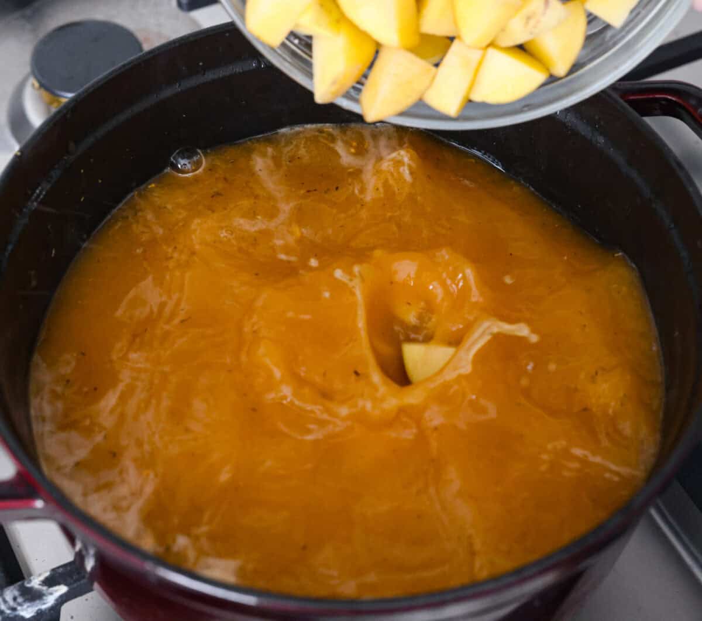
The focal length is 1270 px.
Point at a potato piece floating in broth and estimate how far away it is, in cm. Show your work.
Position in the image: (425, 359)
Edges: (404, 365), (455, 350)
Size in the image = √((455 - 404)² + (365 - 350)²) = 53 px
True size ≈ 2.1 cm
Distance = focal length · true size / size in the image = 1270 · 2.1 / 53 = 50.3 cm
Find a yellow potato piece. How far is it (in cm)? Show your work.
Position in the image: (340, 61)
Edges: (316, 101), (358, 28)
Size in the image = √((358 - 316)² + (101 - 28)²) = 84 px
True size ≈ 3.1 cm
Distance = focal length · true size / size in the image = 1270 · 3.1 / 84 = 46.9 cm
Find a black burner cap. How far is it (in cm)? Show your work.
Position in the image: (81, 55)
Edges: (31, 73), (133, 35)
Size in the image = √((133 - 31)² + (73 - 35)²) = 109 px
True size ≈ 5.3 cm
Distance = focal length · true size / size in the image = 1270 · 5.3 / 109 = 61.8 cm
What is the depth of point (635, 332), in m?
0.530
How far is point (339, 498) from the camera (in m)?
0.467
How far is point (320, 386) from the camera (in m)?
0.495
